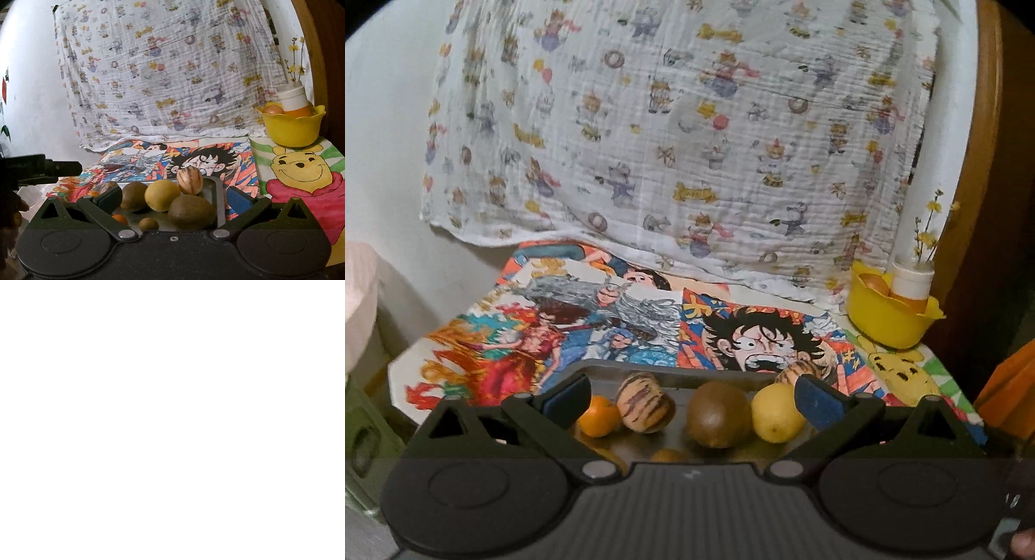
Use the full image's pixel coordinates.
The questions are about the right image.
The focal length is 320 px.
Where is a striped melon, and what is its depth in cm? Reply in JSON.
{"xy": [645, 403], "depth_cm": 24.0}
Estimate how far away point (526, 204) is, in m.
0.496
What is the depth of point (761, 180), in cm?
50.6
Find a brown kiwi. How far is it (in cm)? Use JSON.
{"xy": [718, 416], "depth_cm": 24.5}
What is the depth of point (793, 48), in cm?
39.5
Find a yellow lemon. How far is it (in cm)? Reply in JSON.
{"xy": [777, 414], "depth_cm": 25.6}
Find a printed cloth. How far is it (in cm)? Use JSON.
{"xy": [681, 142], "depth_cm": 46.7}
